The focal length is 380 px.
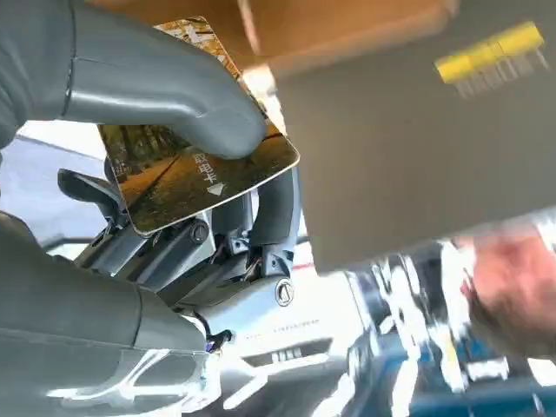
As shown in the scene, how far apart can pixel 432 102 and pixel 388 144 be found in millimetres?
48

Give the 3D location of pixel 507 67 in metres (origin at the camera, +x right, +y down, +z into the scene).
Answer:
(0.177, -0.109, 0.298)

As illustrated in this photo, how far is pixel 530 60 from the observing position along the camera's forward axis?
11.52 inches

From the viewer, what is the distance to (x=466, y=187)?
275 mm

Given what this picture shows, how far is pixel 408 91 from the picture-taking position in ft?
1.071

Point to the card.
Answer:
[195,166]

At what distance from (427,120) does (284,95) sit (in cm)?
14.6

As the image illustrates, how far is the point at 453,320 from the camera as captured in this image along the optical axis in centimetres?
181.9

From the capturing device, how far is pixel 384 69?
0.346 meters

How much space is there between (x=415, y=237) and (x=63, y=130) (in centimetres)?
38.7

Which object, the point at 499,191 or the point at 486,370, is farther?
the point at 486,370

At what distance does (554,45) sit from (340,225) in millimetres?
207

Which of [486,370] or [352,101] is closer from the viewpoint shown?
[352,101]

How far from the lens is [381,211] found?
0.295m

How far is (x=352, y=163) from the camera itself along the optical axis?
322mm

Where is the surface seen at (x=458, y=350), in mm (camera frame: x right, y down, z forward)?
(848, 671, 1803)

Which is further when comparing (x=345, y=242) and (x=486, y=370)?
(x=486, y=370)

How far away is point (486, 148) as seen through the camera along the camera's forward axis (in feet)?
0.920
